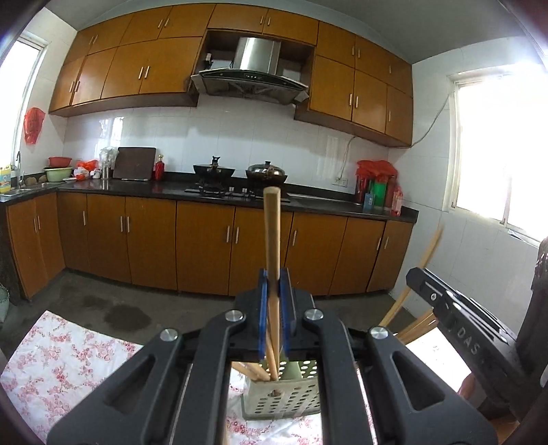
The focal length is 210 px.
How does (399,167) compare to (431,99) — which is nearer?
(431,99)

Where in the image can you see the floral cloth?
[69, 359]

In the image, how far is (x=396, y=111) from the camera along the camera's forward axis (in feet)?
5.001

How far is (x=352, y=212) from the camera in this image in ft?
4.919

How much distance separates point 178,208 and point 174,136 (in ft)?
2.714

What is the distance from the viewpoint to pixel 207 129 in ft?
5.430

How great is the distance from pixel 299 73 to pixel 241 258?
5.761 ft

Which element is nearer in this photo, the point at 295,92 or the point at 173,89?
the point at 173,89

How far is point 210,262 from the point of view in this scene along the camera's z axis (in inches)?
53.84

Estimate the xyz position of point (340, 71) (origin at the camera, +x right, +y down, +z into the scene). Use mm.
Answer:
(570, -1272, 1352)

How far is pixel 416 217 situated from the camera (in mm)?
1590

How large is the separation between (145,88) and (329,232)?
1779mm

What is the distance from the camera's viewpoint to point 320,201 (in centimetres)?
170.7

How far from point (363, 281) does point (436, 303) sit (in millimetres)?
1716

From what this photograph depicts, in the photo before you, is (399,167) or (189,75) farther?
(399,167)

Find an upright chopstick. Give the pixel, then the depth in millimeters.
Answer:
[272,233], 94 millimeters

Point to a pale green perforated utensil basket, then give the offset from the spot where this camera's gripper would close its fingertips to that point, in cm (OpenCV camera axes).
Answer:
(284, 401), offset (1.6, 19.6, 7.1)

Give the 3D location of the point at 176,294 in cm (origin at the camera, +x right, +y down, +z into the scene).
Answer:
(-73.5, 53.9, 142.3)

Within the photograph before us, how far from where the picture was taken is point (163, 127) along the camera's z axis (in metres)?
1.570

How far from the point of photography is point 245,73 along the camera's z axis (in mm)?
1176
